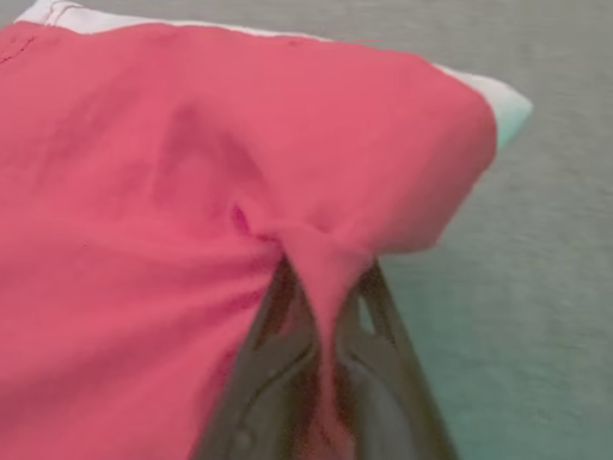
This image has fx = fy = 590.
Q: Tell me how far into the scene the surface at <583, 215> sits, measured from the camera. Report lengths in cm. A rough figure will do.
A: About 18 cm
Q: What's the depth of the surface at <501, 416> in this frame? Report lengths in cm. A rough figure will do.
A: About 16 cm
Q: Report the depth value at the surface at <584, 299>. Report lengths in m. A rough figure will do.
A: About 0.17 m
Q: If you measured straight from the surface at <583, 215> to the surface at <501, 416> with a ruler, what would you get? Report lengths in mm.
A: About 71 mm
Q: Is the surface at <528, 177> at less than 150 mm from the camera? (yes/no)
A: No
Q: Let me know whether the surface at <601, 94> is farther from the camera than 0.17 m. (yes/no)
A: Yes
